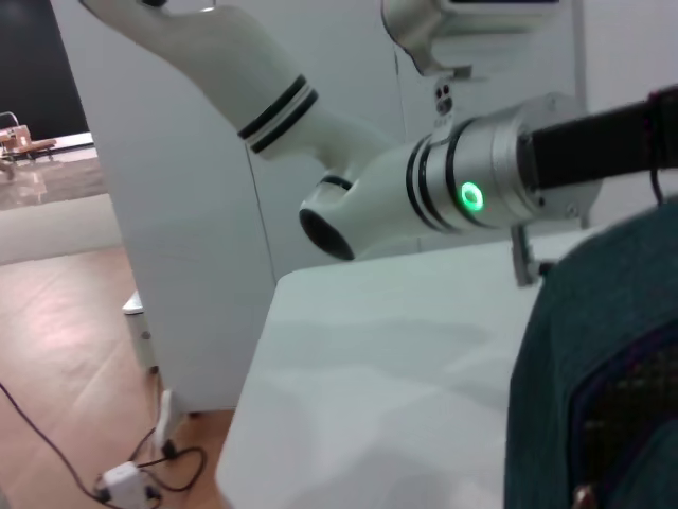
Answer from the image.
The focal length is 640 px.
- Which is the more faraway one, the point at <86, 456> or the point at <104, 292>?
A) the point at <104, 292>
B) the point at <86, 456>
- A
- Which is the more faraway one, the point at <268, 183> or the point at <79, 279>?
A) the point at <268, 183>
B) the point at <79, 279>
- B
- Which is the more faraway one, the point at <49, 221> or the point at <620, 153>?
A) the point at <620, 153>
B) the point at <49, 221>
- B
- Give an estimate of the distance between the point at <620, 153> and the point at <268, 183>.
A) 2.1 metres
B) 1.3 metres
C) 3.4 metres
D) 5.6 metres
- B
